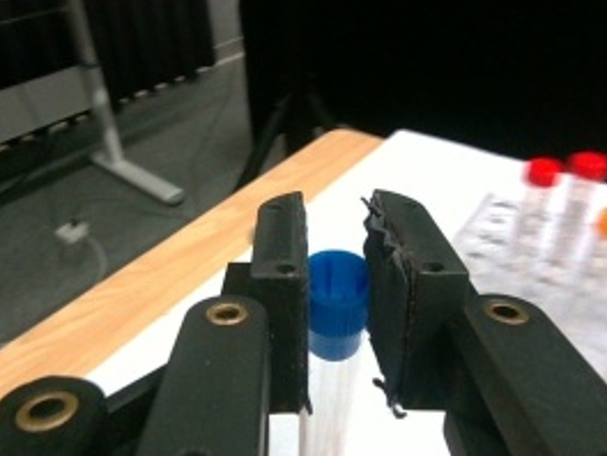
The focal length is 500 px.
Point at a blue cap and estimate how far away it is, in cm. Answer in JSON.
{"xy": [336, 298], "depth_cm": 9.1}
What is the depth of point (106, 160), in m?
1.861
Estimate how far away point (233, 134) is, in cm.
206.7
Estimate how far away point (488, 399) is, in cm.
6.1
